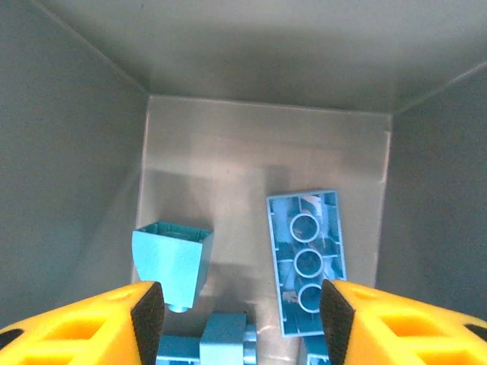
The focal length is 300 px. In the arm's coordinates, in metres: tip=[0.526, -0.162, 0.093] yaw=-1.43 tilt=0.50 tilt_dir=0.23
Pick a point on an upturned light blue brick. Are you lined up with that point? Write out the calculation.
Upturned light blue brick: pixel (306, 259)
Going straight down, the gripper lands at: (246, 256)
Offset right in the picture ≈ 0.029 m
Offset up in the picture ≈ 0.002 m
Picture right, in the arm's axes = (cos(yaw), sin(yaw)) = (cos(-1.43), sin(-1.43)) = (0.140, -0.990)
Picture up, in the arm's axes = (-sin(yaw), cos(yaw)) = (0.990, 0.140)
Move = offset right × picture right + offset up × picture up = 0.029 × (0.140, -0.990) + 0.002 × (0.990, 0.140) = (0.006, -0.028) m
Target = tip + move = (0.526, -0.162) + (0.006, -0.028) = (0.532, -0.190) m
Length of the move = √(0.006² + (-0.028)²) = 0.029 m
Lined up (within 0.02 m)? 0.029 ≥ 0.02, so no
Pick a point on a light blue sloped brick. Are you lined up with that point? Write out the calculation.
Light blue sloped brick: pixel (171, 262)
Going straight down, the gripper lands at: (246, 256)
Offset right in the picture ≈ -0.032 m
Offset up in the picture ≈ 0.003 m
Picture right, in the arm's axes = (cos(yaw), sin(yaw)) = (cos(-1.43), sin(-1.43)) = (0.140, -0.990)
Picture up, in the arm's axes = (-sin(yaw), cos(yaw)) = (0.990, 0.140)
Move = offset right × picture right + offset up × picture up = -0.032 × (0.140, -0.990) + 0.003 × (0.990, 0.140) = (-0.002, 0.032) m
Target = tip + move = (0.526, -0.162) + (-0.002, 0.032) = (0.524, -0.130) m
Length of the move = √((-0.002)² + 0.032²) = 0.032 m
Lined up (within 0.02 m)? 0.032 ≥ 0.02, so no
